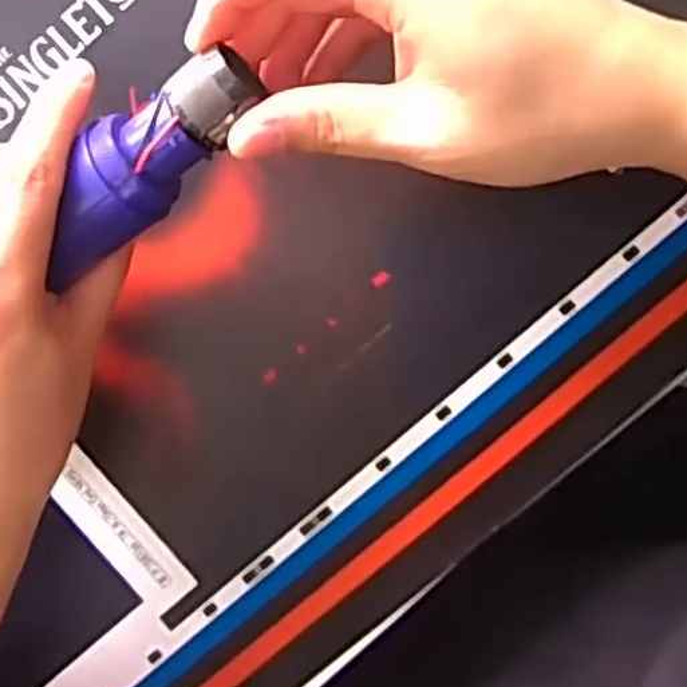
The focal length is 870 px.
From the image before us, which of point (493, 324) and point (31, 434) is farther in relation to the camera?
point (493, 324)

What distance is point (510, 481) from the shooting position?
385mm

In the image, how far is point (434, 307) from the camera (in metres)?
0.368

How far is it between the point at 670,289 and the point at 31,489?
0.254 metres

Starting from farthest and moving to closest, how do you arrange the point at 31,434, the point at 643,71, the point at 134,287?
1. the point at 134,287
2. the point at 31,434
3. the point at 643,71

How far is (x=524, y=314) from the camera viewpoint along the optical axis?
0.369m

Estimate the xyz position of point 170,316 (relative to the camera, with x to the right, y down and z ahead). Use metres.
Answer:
(-0.074, -0.012, 0.365)

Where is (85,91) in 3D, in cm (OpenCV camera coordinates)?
(-8.6, -8.3, 27.3)

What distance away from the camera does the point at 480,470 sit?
382 mm

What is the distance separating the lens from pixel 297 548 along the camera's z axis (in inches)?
15.18

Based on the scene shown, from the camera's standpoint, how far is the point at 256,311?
0.367 meters

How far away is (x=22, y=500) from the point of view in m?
0.298

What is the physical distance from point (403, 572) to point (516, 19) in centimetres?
24.2

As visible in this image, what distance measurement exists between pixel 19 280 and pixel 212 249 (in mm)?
110

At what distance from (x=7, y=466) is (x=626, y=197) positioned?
0.254 meters

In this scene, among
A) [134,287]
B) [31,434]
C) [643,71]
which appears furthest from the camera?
[134,287]

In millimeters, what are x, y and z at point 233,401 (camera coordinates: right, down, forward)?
(-48, 23, 375)

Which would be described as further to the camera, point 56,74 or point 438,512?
point 438,512

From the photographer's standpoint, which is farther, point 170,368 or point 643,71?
point 170,368

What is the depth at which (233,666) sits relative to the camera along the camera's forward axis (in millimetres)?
397

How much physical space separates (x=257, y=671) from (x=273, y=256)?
0.177 m

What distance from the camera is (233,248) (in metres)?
0.360

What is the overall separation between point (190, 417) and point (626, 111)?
215mm
